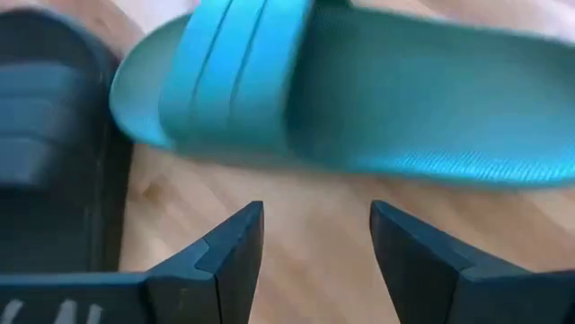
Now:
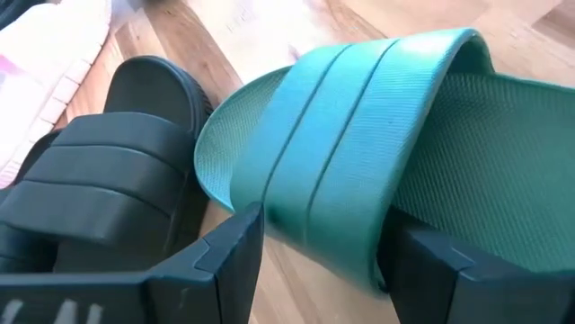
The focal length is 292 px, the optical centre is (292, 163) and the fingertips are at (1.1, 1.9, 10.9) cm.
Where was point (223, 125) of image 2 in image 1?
[136, 70]
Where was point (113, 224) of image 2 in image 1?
[37, 171]
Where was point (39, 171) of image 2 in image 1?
out of view
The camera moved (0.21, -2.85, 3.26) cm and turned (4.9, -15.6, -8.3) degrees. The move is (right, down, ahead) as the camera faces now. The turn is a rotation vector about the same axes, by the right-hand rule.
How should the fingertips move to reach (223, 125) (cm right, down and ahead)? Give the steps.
Match in image 1: (136, 70)
Lens distortion: small
Corrected for the turn = (136, 70) rotated by (-4.9, 15.6, 8.3) degrees = (241, 90)
Parallax in y = 90 − 125 = -35 px
Pixels from centre = 90 − 163 = -73 px
Depth = (focal length × move down − pixels from centre × move ahead) ÷ parallax = (292 × (-2.85) − (-73) × 3.26) ÷ (-35) = (-832.2 − (-237.98)) ÷ (-35) = -594.22 ÷ (-35) = 17.0 cm
Right of the camera = (x − centre x) × depth ÷ focal length = (223 − 292) × 17.0 ÷ 292 = -4.0 cm
Down from the camera = (y − centre y) × depth ÷ focal length = (125 − 163) × 17.0 ÷ 292 = -2.2 cm
From the fingertips = (right, down, depth) − fingertips = (-4.0, -2.2, 17.0) − (1.1, 1.9, 10.9) = (-5.1, -4.1, 6.1) cm
If I closed now, would that point be between the fingertips? no
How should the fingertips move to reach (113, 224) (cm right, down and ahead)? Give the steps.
Match in image 1: (37, 171)
Lens distortion: small
Corrected for the turn = (37, 171) rotated by (-4.9, 15.6, 8.3) degrees = (152, 167)
Parallax in y = 167 − 224 = -57 px
Pixels from centre = 167 − 163 = 4 px
Depth = (focal length × move down − pixels from centre × move ahead) ÷ parallax = (292 × (-2.85) − 4 × 3.26) ÷ (-57) = (-832.2 − 13.04) ÷ (-57) = -845.24 ÷ (-57) = 14.8 cm
Right of the camera ≈ -9.2 cm
Down from the camera ≈ 3.2 cm
From the fingertips = (right, down, depth) − fingertips = (-9.2, 3.2, 14.8) − (1.1, 1.9, 10.9) = (-10.3, 1.3, 3.9) cm
If I closed now, would that point be between the fingertips? no
